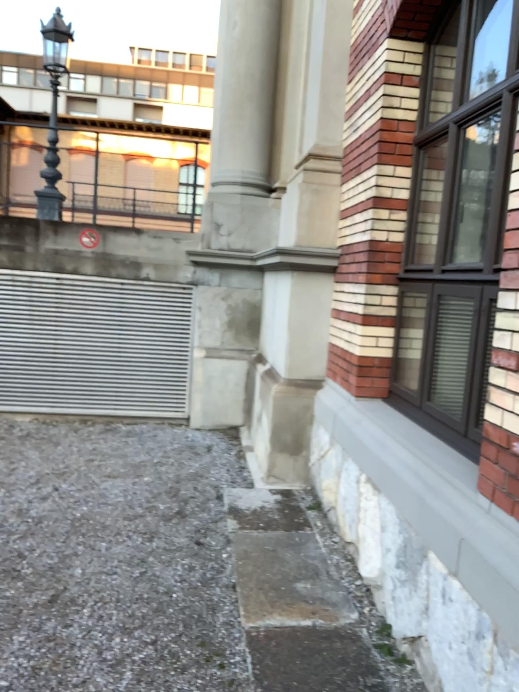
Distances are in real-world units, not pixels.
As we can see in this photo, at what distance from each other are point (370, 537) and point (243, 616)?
831 millimetres

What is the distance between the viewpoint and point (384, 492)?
306cm

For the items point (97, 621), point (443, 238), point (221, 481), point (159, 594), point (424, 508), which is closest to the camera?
point (424, 508)

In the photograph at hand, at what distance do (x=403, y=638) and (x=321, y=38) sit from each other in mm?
4554

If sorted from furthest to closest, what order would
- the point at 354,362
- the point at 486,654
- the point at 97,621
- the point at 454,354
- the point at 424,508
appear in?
1. the point at 354,362
2. the point at 454,354
3. the point at 97,621
4. the point at 424,508
5. the point at 486,654

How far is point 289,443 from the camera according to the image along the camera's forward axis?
4.76m

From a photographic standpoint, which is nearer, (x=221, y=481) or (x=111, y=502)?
(x=111, y=502)

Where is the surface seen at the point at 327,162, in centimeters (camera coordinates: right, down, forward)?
(55, -141, 463)

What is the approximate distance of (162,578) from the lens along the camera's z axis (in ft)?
10.4

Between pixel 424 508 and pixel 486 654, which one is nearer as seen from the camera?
pixel 486 654

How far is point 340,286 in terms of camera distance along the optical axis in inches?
179

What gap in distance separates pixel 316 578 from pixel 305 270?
238 cm

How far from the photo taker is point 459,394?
3.28 m

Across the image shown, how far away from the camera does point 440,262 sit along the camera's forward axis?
3920 millimetres

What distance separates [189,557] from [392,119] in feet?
9.89

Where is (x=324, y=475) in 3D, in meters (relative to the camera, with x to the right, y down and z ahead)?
(0.48, 1.00, 4.22)

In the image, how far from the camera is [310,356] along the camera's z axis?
4750mm

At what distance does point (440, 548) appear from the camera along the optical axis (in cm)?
232

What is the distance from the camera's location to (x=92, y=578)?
313 cm

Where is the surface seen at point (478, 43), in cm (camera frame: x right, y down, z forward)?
(143, -191, 374)

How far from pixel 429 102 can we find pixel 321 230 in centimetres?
125

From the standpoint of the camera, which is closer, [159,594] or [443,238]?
[159,594]

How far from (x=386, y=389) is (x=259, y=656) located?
1.94 meters
